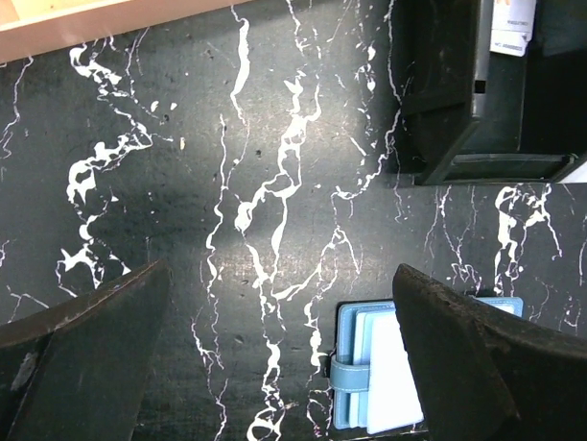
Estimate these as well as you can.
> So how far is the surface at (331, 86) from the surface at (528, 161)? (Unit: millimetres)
144 millimetres
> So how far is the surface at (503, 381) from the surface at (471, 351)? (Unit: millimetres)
13 millimetres
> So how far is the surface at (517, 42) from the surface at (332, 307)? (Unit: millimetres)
243 millimetres
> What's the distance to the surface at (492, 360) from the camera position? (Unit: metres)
0.078 metres
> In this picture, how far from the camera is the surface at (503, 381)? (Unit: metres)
0.075 metres
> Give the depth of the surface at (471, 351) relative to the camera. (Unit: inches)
3.4 inches
